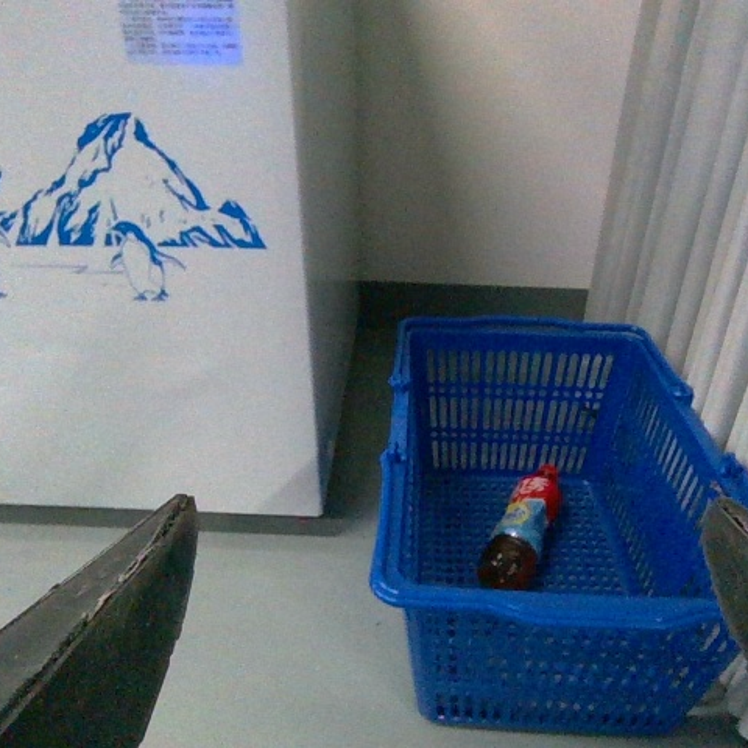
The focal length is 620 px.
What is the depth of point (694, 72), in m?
0.667
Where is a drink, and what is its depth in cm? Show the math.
Pixel: (519, 529)
Edges: (500, 519), (544, 537)
Size in the image = sqrt((544 - 500)^2 + (537 - 519)^2) = 48 px
Real size: about 5.6 cm
Distance from the camera = focal length * real size / size in the image = 620 * 5.6 / 48 = 72.3 cm
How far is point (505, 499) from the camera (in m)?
0.864
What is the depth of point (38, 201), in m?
0.576
